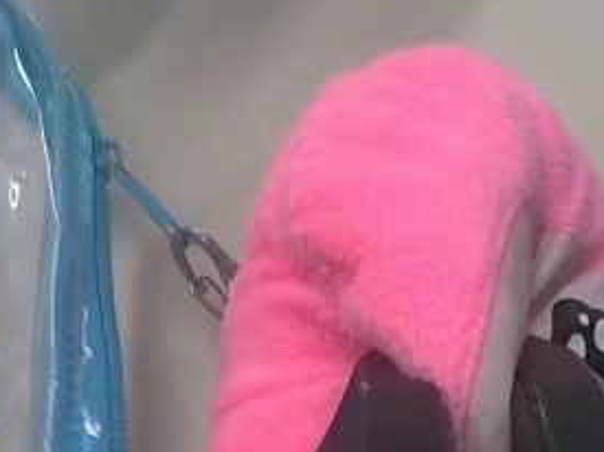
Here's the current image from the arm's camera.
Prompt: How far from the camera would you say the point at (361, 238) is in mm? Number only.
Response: 91

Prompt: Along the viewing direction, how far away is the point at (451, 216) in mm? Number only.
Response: 89

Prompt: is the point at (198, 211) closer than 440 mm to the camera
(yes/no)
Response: yes

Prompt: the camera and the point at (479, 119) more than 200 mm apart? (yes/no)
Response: no

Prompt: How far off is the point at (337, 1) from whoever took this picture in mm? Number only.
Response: 219

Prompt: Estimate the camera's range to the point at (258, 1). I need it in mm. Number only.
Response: 220

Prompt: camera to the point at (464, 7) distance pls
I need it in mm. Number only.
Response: 215

